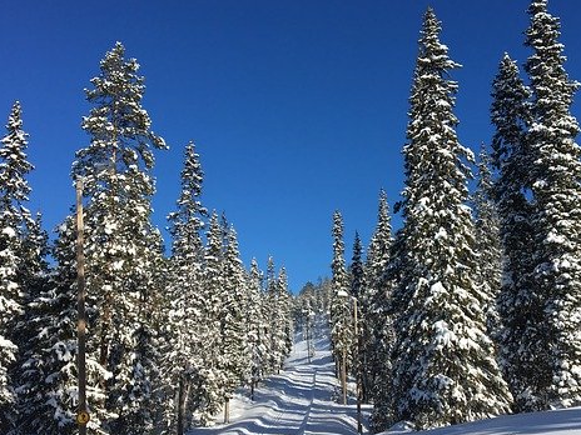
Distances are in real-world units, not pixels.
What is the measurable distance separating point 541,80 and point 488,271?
16.6 m

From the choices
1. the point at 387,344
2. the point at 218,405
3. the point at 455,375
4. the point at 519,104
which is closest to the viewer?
the point at 455,375

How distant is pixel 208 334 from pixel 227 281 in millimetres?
16843

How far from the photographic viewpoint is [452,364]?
75.4 feet

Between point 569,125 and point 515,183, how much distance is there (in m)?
3.58

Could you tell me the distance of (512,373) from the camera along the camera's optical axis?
85.5ft

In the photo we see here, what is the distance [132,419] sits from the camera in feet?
98.3

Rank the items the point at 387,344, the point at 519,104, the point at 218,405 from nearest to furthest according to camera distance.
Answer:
the point at 519,104
the point at 387,344
the point at 218,405

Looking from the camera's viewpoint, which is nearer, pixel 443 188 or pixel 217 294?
pixel 443 188

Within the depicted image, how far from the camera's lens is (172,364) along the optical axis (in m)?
36.2

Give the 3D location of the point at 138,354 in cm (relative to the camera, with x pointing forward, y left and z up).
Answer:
(2896, 820, -742)

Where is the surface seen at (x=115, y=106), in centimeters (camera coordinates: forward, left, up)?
(2730, 869, 550)

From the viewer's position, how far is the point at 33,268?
2992cm

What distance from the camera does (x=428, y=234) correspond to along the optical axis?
24.9 meters

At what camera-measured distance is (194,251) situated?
132 feet

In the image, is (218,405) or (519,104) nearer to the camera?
(519,104)

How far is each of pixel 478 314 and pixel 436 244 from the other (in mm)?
3781

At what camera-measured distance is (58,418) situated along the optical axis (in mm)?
24784

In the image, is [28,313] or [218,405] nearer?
[28,313]

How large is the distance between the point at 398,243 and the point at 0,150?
2182cm

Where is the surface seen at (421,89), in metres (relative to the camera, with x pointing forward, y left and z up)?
(27.33, -6.65, 6.49)

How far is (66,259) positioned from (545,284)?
2296 cm

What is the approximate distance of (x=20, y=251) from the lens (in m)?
28.6
